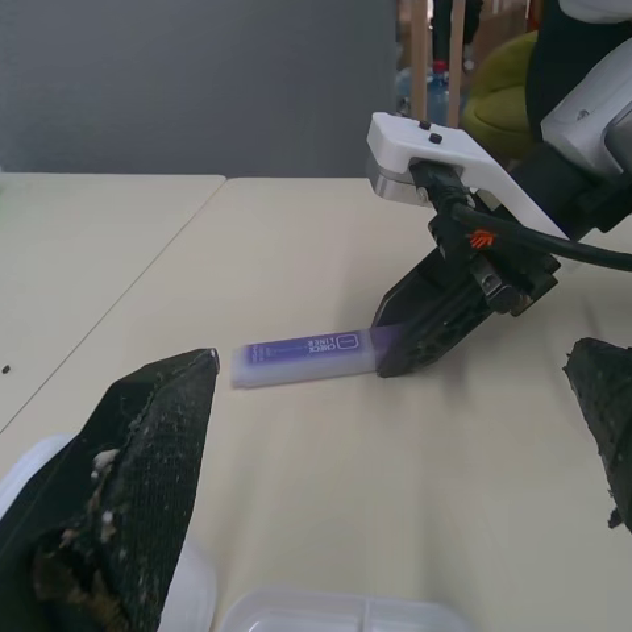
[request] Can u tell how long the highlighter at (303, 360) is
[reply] 8.8 cm
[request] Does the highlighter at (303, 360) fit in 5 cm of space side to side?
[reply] yes
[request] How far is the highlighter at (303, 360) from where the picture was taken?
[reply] 28.7 cm
